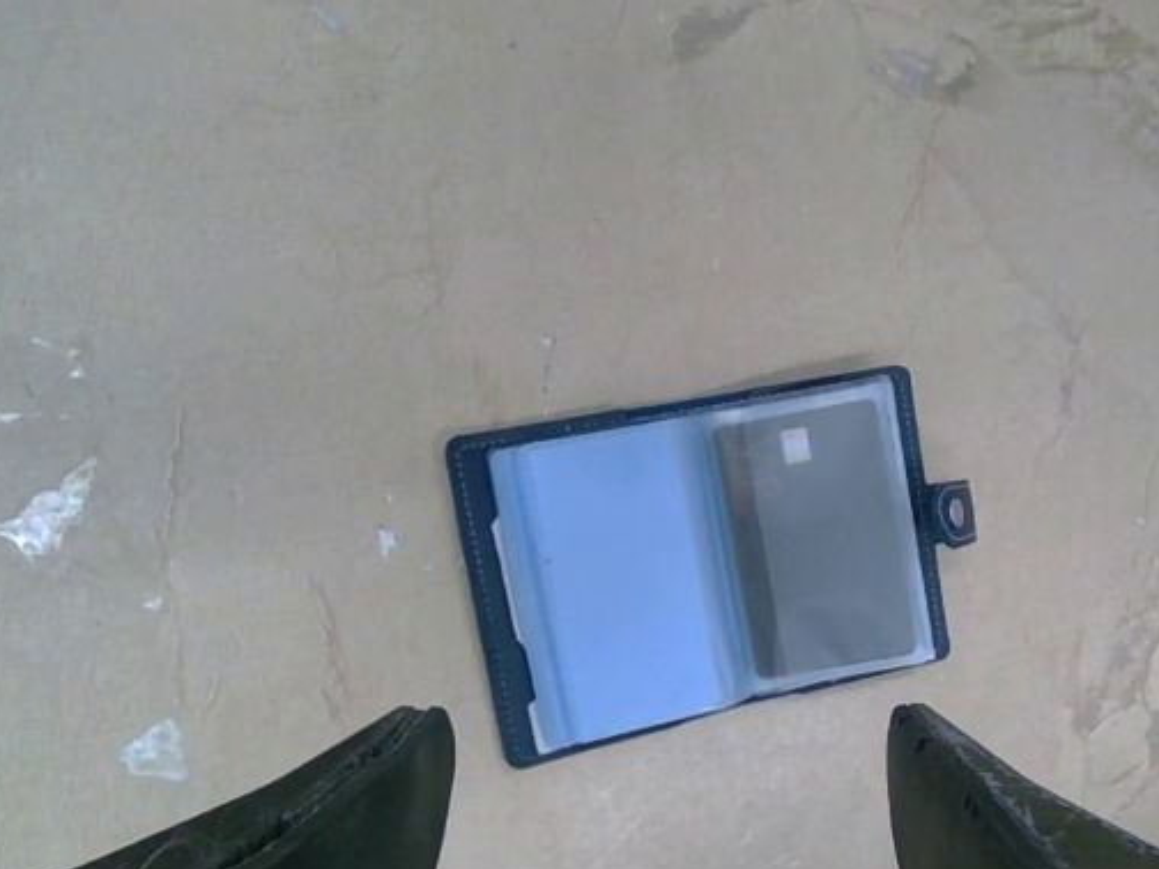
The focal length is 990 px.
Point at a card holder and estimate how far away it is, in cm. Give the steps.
Location: (700, 534)
Edge pixels: (473, 604), (972, 506)
Span in the image = √((972 - 473)² + (604 - 506)²) = 509 px
Actual span ≈ 16.7 cm
Depth = focal length · actual span / span in the image = 990 · 16.7 / 509 = 32.5 cm
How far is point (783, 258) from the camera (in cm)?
33.6
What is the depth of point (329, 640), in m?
0.29
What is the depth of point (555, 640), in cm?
30.2
